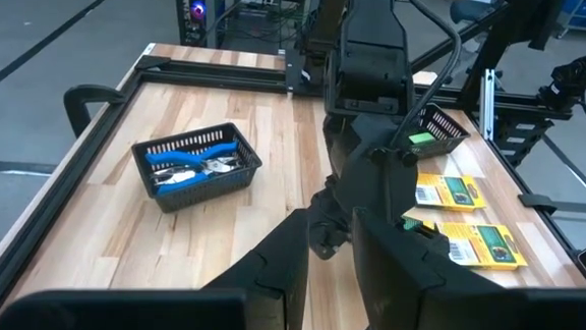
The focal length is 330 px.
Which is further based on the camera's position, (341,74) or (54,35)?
(54,35)

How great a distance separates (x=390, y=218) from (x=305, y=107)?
47.3 cm

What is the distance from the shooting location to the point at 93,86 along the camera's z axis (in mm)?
582

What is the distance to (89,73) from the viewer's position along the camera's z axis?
7.491 feet

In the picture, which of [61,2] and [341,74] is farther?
[61,2]

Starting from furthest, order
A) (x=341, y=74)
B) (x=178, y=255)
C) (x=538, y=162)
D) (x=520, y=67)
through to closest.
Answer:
(x=520, y=67) → (x=538, y=162) → (x=178, y=255) → (x=341, y=74)

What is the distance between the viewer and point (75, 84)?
2.171 metres

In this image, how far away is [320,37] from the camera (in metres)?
0.625

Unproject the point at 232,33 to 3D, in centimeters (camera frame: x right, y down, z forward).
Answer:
(-46.0, -100.3, 251.3)

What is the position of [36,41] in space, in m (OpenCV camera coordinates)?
(-1.957, -0.943, 2.544)

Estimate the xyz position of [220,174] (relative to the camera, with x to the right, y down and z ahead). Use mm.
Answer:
(-106, 14, 487)

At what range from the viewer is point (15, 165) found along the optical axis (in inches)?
63.39

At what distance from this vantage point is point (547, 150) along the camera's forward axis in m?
2.182

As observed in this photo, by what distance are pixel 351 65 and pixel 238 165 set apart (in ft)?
0.915

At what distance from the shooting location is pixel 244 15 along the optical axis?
2696mm

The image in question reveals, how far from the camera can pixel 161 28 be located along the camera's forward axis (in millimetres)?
2976

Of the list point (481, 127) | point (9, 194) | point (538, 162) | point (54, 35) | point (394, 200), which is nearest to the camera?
point (394, 200)

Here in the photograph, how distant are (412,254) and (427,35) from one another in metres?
3.840

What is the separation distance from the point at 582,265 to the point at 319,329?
0.395 metres

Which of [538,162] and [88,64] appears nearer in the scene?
[538,162]

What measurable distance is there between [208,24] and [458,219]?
199.1 centimetres

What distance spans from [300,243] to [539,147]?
8.907ft

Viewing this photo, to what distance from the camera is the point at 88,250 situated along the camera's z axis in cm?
40.6
